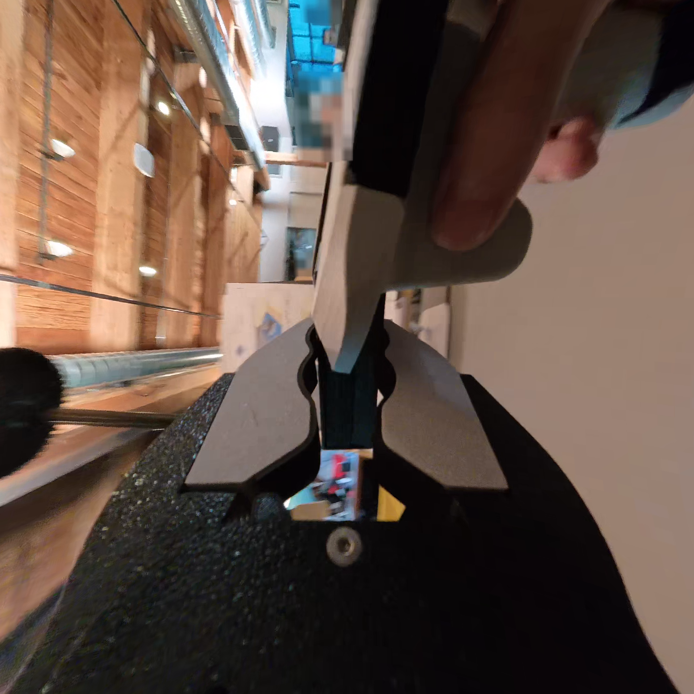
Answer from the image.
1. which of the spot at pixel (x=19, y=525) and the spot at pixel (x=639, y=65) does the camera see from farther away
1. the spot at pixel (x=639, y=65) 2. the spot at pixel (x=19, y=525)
2.
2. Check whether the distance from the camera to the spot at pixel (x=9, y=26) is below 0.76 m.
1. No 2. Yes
1.
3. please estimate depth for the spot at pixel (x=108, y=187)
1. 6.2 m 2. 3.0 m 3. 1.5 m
2.
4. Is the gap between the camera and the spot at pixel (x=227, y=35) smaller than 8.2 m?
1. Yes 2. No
1.
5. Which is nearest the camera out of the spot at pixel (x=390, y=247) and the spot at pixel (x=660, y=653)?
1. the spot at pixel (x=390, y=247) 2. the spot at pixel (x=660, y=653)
1.
